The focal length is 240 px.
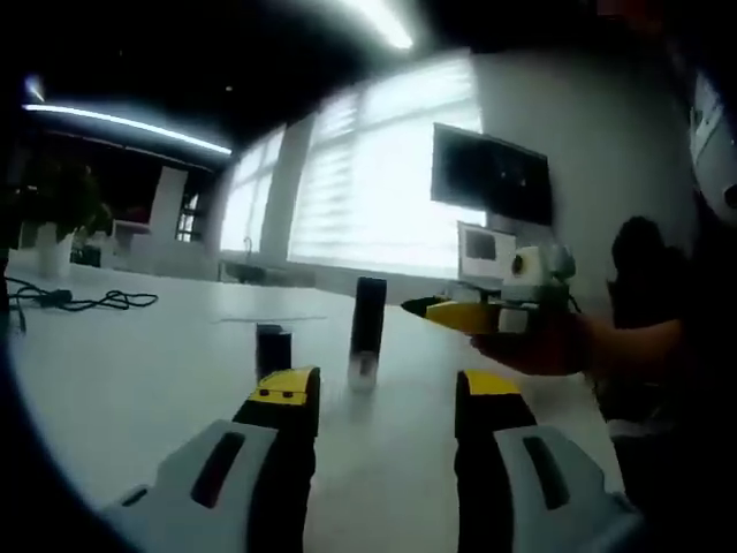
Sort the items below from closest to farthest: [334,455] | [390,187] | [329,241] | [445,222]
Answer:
[334,455]
[445,222]
[390,187]
[329,241]

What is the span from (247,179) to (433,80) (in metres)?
2.978

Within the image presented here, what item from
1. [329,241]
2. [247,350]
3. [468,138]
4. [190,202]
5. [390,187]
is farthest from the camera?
[190,202]

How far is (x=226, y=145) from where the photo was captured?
3.227m

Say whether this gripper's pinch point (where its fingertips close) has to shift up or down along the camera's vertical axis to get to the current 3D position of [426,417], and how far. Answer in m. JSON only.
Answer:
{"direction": "down", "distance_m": 0.091}

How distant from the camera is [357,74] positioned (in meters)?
2.150

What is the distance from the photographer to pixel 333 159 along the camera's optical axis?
2082 mm

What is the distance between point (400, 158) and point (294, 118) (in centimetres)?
207.2

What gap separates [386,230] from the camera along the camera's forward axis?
5.370 feet

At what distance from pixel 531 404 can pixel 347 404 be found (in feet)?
0.668

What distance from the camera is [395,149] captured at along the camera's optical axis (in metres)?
1.692

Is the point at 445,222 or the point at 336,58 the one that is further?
the point at 336,58

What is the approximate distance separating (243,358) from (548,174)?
1386 mm

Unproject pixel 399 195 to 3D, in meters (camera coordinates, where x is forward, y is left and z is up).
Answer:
(1.619, -0.150, 0.482)

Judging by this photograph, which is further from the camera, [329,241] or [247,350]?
[329,241]

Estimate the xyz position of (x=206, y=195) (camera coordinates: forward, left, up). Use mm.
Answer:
(4382, 3871, 1600)

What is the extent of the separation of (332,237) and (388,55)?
2.032m

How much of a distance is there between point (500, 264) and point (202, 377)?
1117mm

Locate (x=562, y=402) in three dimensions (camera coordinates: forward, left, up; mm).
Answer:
(189, -219, -161)

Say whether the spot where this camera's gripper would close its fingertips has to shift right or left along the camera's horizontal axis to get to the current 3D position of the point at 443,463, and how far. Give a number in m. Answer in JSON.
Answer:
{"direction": "right", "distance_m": 0.049}

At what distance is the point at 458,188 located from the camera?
3.070ft

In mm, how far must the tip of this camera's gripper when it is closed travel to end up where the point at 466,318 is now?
100

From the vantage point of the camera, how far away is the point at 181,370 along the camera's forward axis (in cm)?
17.5

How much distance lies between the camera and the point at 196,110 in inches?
84.40

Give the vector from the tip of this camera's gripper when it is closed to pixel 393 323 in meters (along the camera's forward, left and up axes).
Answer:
(0.533, -0.047, -0.107)

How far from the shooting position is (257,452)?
0.160ft

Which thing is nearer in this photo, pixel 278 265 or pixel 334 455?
pixel 334 455
